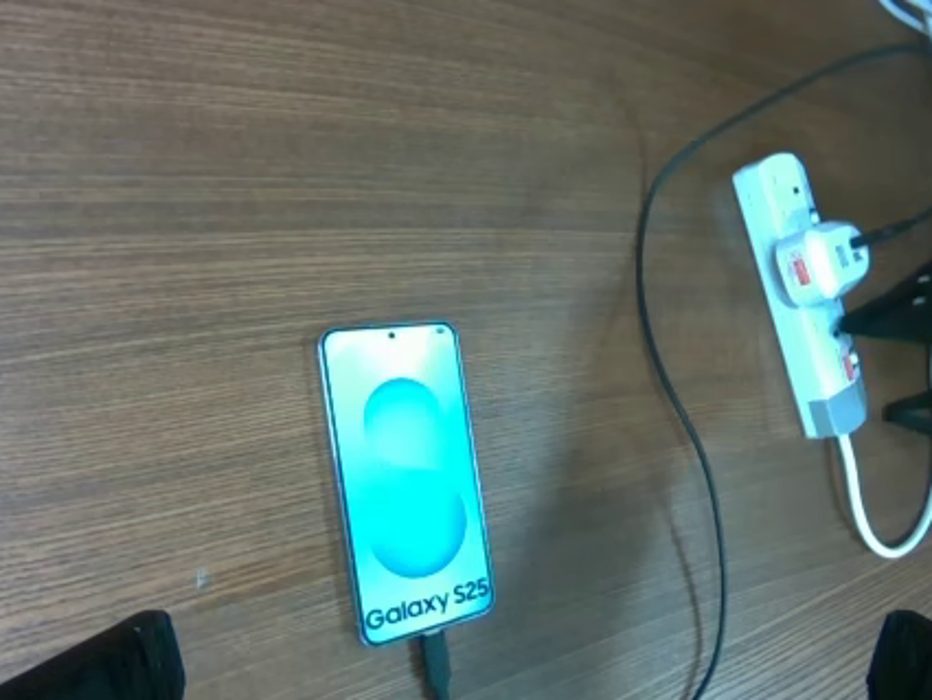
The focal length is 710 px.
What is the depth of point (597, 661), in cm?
39.6
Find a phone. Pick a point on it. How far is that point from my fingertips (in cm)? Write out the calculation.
Where the fingertips would meet: pixel (525, 648), depth ~ 9.5 cm
Phone: pixel (391, 365), depth ~ 33.5 cm
Ahead = object depth - fingertip depth = 33.5 - 9.5 = 24.0 cm
Right of the fingertips ~ -6.5 cm
Down from the fingertips ~ -4.9 cm
Straight-line distance = sqrt(ahead**2 + right**2 + down**2) = sqrt(24.0**2 + (-6.5)**2 + (-4.9)**2) = 25.3 cm
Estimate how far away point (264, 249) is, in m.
0.317
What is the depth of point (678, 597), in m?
0.435
